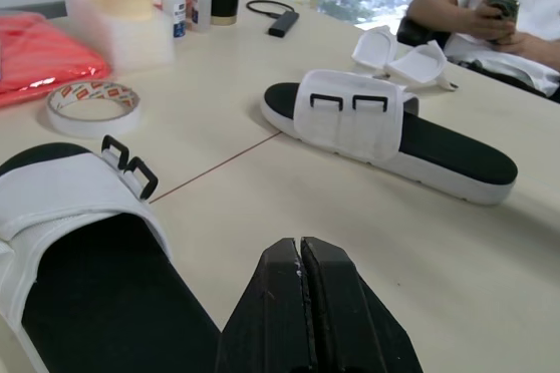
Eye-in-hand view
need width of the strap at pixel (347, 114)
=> roughly 101mm
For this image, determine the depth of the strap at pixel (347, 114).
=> roughly 364mm
